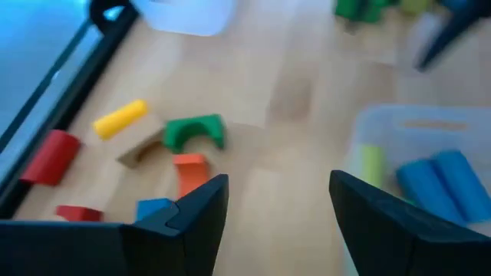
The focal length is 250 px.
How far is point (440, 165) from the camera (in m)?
0.221
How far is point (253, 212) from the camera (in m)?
0.250
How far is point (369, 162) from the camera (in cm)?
22.9
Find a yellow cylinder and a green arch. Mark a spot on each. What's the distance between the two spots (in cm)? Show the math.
Yellow cylinder: at (120, 118), depth ≈ 27.9 cm
Green arch: at (193, 130), depth ≈ 28.1 cm
Gap in the image plane ≈ 8.4 cm
Depth gap = 28.1 − 27.9 = 0.2 cm
Distance = √(gap in the image plane² + depth gap²) = √(8.4² + 0.2²) = 8.4 cm
